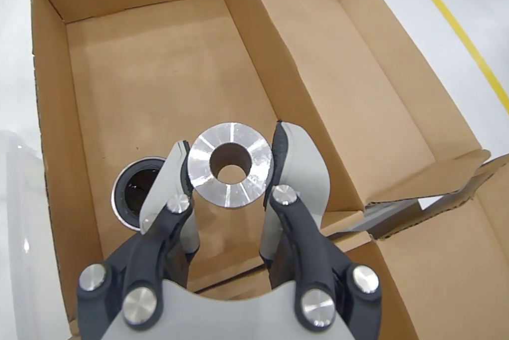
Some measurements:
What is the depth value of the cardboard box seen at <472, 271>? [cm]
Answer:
20.6
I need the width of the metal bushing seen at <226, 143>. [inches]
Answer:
1.5
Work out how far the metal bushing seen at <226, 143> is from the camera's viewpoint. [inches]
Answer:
4.4
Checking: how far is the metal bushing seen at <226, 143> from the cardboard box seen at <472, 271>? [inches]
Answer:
11.0
